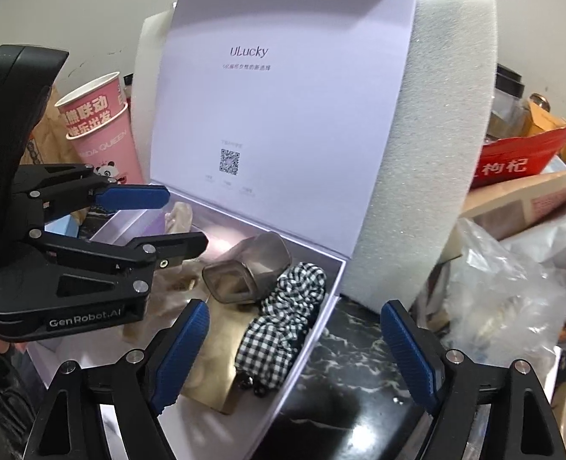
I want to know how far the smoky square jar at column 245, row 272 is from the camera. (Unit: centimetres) 16.0
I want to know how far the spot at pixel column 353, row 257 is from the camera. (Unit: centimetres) 19.3
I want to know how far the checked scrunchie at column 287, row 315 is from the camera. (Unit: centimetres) 16.3
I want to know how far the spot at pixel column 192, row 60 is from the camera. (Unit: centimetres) 18.5
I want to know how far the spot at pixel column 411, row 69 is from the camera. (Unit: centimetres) 12.2
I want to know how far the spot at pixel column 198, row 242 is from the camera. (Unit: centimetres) 15.6
